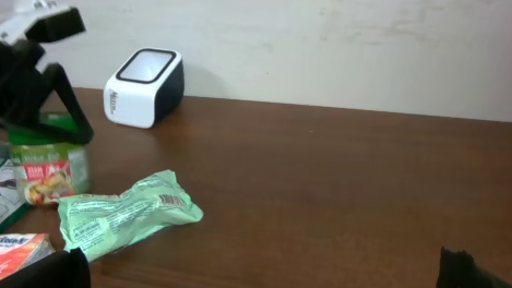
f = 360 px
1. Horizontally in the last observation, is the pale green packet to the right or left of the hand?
left
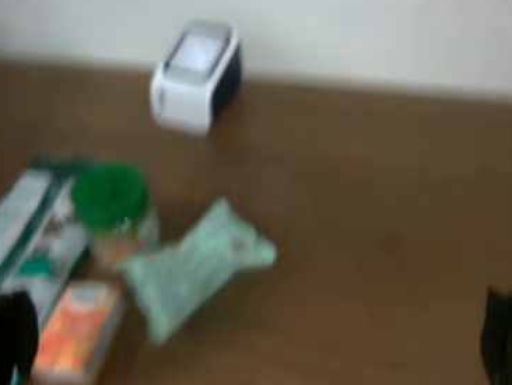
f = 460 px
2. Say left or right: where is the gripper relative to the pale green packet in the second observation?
right
